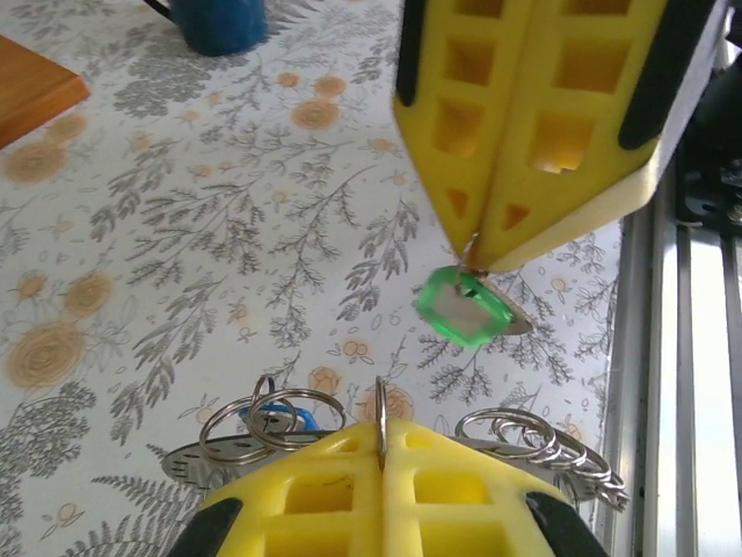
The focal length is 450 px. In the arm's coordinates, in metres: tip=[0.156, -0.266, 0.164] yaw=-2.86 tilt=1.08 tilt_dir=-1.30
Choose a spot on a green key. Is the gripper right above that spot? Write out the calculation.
Green key: at (462, 310)
Where the gripper would land: (379, 533)
Gap right in the image ≈ 0.018 m
Gap up in the image ≈ 0.028 m
Image right, in the arm's axes = (cos(yaw), sin(yaw)) = (cos(-2.86), sin(-2.86)) = (-0.961, -0.278)
Image up, in the arm's axes = (-sin(yaw), cos(yaw)) = (0.278, -0.961)
Move = gap right × image right + gap up × image up = 0.018 × (-0.961, -0.278) + 0.028 × (0.278, -0.961) = (-0.010, -0.032) m
New position = tip + move = (0.156, -0.266) + (-0.010, -0.032) = (0.146, -0.298) m
Distance to move = √((-0.010)² + (-0.032)²) = 0.034 m
Lined up (within 0.02 m)? 0.034 ≥ 0.02, so no
